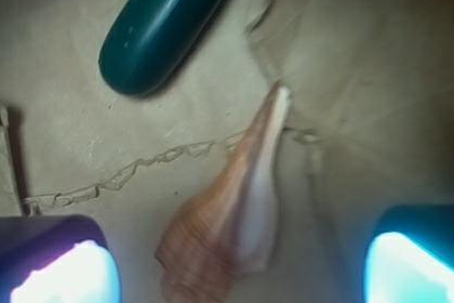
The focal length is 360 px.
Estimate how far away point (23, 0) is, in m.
0.13
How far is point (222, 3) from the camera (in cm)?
13.5
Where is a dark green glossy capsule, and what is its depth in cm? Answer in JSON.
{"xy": [171, 1], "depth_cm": 11.5}
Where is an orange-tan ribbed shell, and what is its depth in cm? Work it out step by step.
Pixel: (227, 223)
Edges: (211, 184), (276, 233)
Size in pixels = sqrt((276 - 211)**2 + (233 - 184)**2) = 81 px
Actual size ~ 3.0 cm
Depth = focal length * actual size / size in pixels = 360 * 3.0 / 81 = 13.3 cm
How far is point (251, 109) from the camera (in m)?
0.13
